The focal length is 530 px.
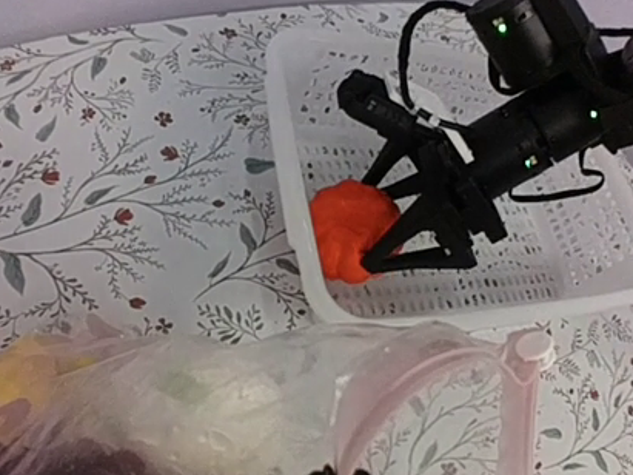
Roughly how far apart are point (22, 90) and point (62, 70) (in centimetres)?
4.5

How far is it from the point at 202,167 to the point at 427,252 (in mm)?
207

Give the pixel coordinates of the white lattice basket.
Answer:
(604, 279)

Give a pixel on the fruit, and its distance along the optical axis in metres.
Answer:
(353,233), 0.380 metres

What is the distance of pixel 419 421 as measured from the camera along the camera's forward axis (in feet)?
1.28

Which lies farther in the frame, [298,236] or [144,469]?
[298,236]

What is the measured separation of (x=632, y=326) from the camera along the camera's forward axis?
514 mm

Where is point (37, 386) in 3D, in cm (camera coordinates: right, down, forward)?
(-15.0, 8.0, 24.8)

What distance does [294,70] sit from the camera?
0.42m

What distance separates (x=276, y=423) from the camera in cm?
26.5

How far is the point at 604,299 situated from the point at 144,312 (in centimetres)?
35.4

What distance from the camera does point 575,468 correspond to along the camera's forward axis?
409 millimetres

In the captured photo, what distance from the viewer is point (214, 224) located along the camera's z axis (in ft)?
1.39

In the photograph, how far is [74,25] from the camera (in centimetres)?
48.0

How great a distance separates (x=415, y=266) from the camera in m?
0.37

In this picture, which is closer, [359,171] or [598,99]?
[598,99]

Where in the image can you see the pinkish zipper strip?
(512, 464)

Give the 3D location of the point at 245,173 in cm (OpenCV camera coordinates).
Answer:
(-6.2, -5.6, 45.7)

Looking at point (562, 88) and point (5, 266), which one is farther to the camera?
point (5, 266)

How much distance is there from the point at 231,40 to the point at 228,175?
17.8cm
